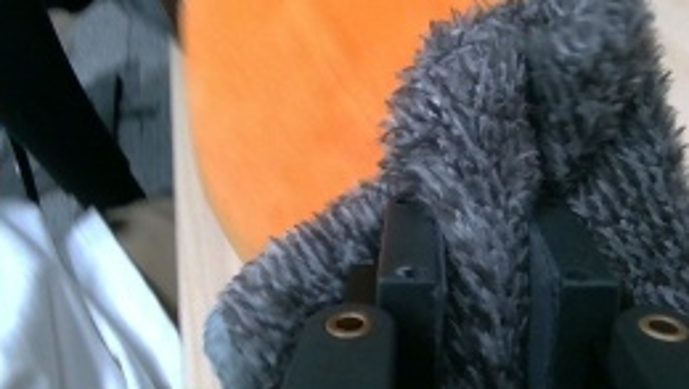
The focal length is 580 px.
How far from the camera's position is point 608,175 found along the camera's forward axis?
0.284 feet

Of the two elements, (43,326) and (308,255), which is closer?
(308,255)

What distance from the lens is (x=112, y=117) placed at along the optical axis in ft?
4.776

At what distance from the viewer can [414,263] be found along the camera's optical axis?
0.245ft

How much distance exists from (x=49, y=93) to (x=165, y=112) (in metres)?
0.973

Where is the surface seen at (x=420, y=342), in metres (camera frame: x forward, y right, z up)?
(0.072, 0.010, -0.019)

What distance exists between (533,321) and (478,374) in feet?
0.036

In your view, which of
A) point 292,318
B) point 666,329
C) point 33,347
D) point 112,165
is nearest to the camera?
point 666,329

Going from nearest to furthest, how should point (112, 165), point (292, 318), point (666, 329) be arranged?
point (666, 329), point (292, 318), point (112, 165)

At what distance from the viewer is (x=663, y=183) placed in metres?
0.084

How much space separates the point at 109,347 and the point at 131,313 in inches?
0.91

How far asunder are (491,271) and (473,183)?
1.3 cm

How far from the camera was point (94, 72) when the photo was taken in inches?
63.44

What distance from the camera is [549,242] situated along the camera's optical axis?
0.076 m

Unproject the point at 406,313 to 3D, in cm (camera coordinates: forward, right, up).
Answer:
(7.2, 0.8, -1.5)

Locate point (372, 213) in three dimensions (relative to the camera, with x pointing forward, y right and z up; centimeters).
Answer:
(9.3, 0.5, -0.3)

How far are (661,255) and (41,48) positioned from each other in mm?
461

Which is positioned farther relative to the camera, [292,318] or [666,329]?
[292,318]

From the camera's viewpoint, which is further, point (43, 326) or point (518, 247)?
point (43, 326)

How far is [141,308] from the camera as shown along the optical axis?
33.1 centimetres

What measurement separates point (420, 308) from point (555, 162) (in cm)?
3.5

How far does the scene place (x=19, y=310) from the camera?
298 mm

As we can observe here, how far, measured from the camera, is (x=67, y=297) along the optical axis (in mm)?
323
